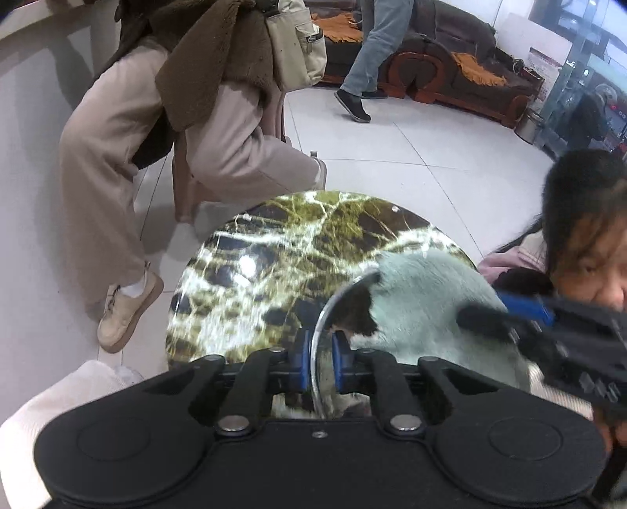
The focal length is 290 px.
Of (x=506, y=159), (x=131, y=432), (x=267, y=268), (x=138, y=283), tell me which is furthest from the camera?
(x=506, y=159)

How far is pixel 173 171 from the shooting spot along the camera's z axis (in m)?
0.813

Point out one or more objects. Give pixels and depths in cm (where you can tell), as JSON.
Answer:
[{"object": "bowl", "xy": [319, 313]}, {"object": "bench", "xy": [251, 266], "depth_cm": 23.7}]

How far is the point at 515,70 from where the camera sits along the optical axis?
1.600 meters

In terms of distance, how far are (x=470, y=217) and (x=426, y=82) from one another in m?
1.054

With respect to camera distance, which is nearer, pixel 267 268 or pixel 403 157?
pixel 267 268

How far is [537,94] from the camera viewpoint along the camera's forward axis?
1598mm

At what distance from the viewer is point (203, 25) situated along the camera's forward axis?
341 millimetres

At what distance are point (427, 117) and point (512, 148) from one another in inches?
26.51

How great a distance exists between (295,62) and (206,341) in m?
0.557

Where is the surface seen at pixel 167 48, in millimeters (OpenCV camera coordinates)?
(-322, -449, 424)

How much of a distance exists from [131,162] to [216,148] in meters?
0.249

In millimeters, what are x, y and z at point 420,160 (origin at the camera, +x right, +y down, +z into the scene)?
(457, -464, 1218)

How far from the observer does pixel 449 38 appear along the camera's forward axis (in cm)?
152.4

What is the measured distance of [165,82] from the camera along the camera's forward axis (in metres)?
0.371

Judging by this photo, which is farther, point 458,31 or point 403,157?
point 458,31

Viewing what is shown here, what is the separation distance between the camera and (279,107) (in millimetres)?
729

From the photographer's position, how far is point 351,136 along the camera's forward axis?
49.58 inches
